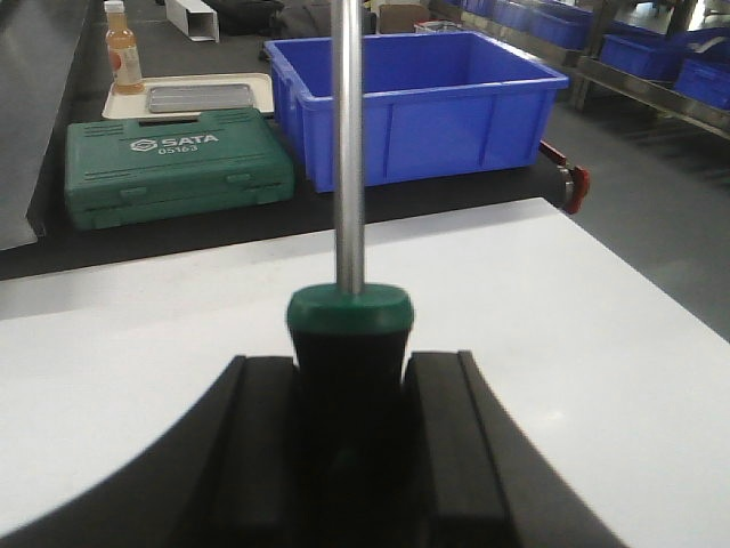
What's the depth to the screwdriver at (350,314)? [mm] Tell me briefly.
=> Approximately 90 mm.
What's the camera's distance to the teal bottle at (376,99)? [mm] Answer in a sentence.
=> I'd need a view that shows the teal bottle, and this one doesn't.
